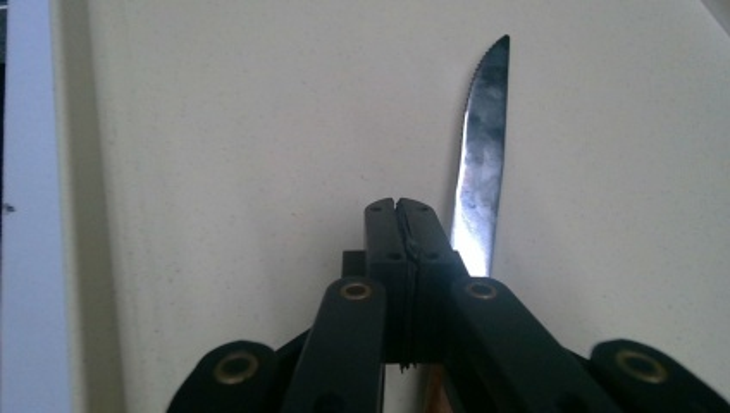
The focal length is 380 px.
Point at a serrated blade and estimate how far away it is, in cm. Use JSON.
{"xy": [479, 155], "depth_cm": 12.8}
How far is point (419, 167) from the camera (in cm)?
12.4
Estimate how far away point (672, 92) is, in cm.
14.8
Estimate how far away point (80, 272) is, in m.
0.093
